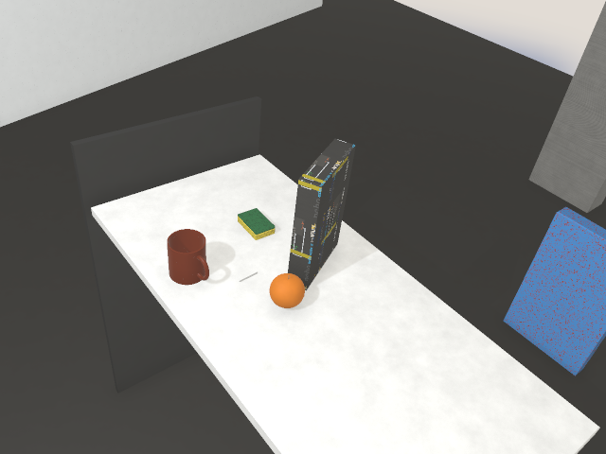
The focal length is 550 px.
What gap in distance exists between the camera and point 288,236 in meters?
1.455

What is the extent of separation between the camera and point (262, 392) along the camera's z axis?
1076 millimetres

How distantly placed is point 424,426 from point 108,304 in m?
1.097

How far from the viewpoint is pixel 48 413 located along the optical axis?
1.924 m

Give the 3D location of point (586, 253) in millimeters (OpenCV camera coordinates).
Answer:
(1067, 98, 2068)

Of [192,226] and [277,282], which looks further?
[192,226]

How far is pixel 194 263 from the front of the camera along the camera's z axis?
1.247 metres

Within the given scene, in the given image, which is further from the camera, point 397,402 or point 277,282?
point 277,282

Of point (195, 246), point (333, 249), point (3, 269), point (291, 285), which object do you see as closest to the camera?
point (291, 285)

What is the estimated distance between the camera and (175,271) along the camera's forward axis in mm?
1261

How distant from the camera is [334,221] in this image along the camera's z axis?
1.332 metres

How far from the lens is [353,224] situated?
294.7 cm

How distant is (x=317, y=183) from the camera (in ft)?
3.687

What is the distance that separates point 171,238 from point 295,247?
0.950ft

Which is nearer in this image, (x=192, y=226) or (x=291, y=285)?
(x=291, y=285)

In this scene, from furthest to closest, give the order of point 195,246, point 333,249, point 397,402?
point 333,249 > point 195,246 > point 397,402

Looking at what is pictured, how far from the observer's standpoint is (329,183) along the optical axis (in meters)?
1.169

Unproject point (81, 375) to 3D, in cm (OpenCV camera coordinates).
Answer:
(-82.8, 55.5, 205.8)

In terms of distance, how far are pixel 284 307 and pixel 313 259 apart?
0.427 ft

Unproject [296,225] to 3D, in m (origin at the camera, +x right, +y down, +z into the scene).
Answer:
(-0.013, -0.003, 1.205)

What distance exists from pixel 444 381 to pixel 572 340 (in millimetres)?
1372

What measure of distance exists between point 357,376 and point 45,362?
4.797 ft

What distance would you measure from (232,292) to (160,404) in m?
0.942
